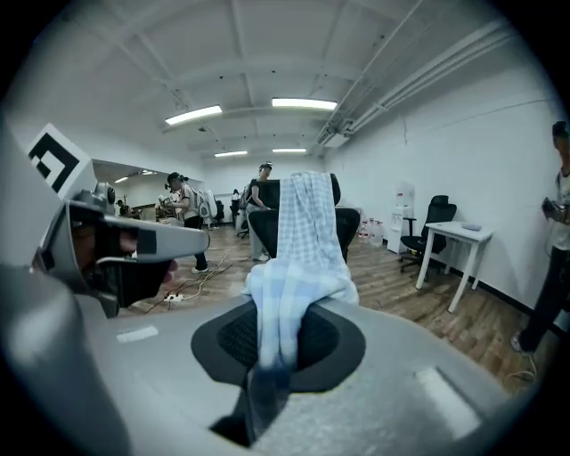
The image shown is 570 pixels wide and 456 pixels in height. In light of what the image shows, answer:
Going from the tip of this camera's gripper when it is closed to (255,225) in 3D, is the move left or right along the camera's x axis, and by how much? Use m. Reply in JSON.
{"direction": "left", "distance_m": 0.132}

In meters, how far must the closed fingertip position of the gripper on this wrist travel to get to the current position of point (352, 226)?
0.520

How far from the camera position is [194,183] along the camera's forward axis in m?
4.966

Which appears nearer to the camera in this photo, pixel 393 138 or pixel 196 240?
pixel 196 240

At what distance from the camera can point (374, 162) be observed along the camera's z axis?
2.659 metres

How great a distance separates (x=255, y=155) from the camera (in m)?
4.945

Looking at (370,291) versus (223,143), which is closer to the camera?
(370,291)

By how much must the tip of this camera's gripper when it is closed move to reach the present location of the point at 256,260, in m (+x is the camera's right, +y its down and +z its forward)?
(-0.442, 0.549, 2.080)

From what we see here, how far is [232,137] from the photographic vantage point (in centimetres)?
406.5

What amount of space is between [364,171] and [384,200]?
1.029m

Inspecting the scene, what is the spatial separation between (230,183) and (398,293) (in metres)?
5.738

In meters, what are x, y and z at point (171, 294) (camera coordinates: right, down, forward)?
(-1.283, 0.804, 1.179)

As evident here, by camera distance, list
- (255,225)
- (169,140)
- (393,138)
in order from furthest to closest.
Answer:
(169,140)
(393,138)
(255,225)

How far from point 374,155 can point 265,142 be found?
146.55 inches

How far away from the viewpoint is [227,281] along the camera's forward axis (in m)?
1.562

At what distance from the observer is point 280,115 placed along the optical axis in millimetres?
2841

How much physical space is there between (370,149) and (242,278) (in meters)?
3.864

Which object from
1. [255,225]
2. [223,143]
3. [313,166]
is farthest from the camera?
[313,166]

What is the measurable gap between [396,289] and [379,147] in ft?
9.565

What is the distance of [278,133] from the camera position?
13.273 feet

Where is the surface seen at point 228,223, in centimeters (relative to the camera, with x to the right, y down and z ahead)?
(-231.4, -6.9, 548.1)

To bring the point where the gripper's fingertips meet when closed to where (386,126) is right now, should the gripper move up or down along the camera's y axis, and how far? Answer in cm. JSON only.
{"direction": "up", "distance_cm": 213.4}

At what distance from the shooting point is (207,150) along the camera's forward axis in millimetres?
4284

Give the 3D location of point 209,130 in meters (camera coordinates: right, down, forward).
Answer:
(-2.244, -2.900, 3.325)

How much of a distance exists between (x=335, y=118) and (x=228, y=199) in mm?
4671

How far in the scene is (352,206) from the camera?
379.1 centimetres
